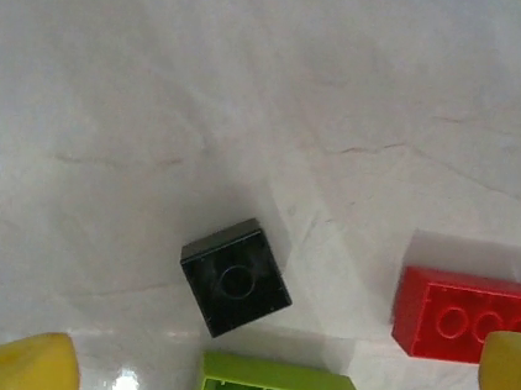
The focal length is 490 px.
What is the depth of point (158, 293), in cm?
19.3
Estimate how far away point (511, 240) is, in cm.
21.4
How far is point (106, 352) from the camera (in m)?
0.19
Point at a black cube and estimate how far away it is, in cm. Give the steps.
Pixel: (232, 272)
Opposite edges: (216, 233), (252, 320)
Size in pixels = √((252 - 216)² + (320 - 233)²) = 94 px
True size ≈ 3.4 cm
Distance = focal length × true size / size in pixels = 490 × 3.4 / 94 = 17.7 cm
